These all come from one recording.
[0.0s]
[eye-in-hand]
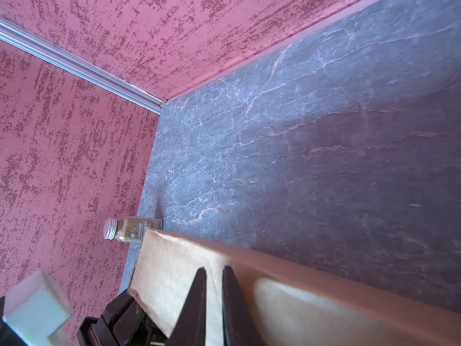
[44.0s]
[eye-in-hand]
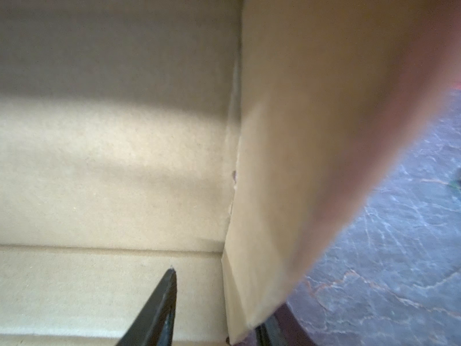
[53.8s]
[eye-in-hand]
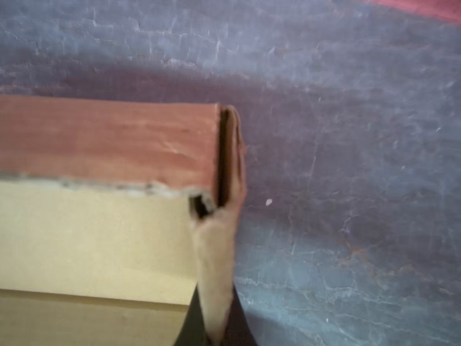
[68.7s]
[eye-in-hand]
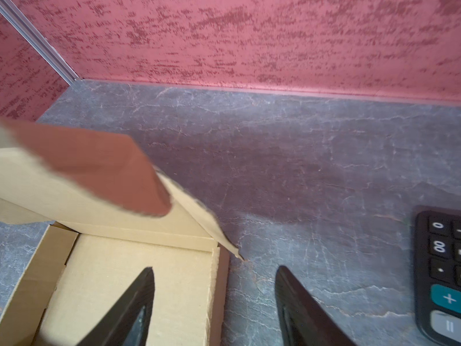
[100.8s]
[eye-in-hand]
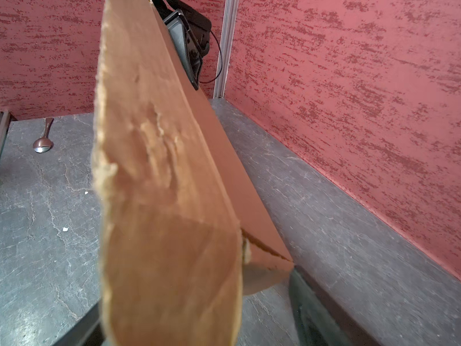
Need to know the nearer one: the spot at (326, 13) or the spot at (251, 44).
The spot at (326, 13).
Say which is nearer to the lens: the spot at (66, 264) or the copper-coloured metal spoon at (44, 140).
The spot at (66, 264).
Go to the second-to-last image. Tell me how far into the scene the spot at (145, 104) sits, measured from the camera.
47.2 centimetres.
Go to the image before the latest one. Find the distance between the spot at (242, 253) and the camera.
26.7 centimetres.
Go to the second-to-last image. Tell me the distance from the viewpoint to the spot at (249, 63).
39.3 centimetres.
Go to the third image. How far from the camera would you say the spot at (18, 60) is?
22.0 centimetres.
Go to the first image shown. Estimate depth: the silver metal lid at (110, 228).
37.1 centimetres.
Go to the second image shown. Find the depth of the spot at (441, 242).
18.0 centimetres.
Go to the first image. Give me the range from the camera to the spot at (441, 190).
17.2 centimetres.
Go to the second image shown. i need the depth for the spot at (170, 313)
7.9 centimetres.
